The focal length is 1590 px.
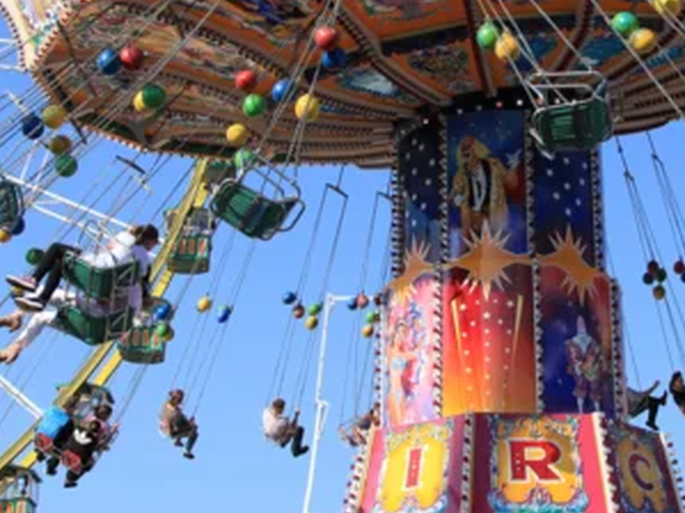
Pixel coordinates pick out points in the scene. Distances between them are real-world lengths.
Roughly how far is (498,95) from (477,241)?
1515 millimetres

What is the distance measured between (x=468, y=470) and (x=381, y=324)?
220 cm

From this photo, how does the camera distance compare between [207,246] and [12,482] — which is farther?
[12,482]

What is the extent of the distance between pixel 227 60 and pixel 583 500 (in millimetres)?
5450

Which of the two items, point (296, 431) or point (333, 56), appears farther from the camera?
point (296, 431)

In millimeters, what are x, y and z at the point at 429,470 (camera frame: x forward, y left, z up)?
(13682, -754, -1836)

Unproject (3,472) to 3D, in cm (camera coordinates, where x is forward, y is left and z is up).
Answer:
(2457, 505, -324)

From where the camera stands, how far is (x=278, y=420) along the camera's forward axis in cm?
1661

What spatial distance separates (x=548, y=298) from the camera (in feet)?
46.3

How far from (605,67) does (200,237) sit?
4247 millimetres

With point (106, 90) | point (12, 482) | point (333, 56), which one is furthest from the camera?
point (12, 482)

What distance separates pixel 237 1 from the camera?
46.3 ft

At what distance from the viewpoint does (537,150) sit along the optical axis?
14.7 m

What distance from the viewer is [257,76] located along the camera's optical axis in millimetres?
14159

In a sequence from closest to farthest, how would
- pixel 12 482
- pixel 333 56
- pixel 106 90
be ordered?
pixel 333 56, pixel 106 90, pixel 12 482

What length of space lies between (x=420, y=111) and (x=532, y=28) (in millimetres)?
1638

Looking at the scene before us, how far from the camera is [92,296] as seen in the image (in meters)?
13.4

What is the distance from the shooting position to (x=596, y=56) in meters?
15.1

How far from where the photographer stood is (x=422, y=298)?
14.5 metres

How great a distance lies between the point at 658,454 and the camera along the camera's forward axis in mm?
14120

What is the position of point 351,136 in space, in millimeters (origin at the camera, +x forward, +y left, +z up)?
(16945, -105, 1283)

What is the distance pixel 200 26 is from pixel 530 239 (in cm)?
354
